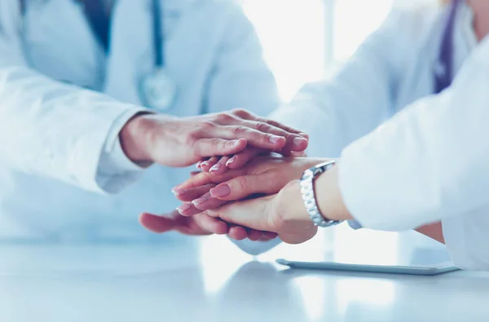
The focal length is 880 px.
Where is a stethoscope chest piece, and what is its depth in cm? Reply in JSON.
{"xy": [158, 90], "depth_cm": 126.8}
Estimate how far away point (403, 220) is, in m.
0.772
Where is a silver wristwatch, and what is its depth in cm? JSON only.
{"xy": [311, 196], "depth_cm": 85.5}
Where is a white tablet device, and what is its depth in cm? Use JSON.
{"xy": [372, 253], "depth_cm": 105.2}
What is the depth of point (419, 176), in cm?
75.3
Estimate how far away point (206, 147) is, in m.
1.044
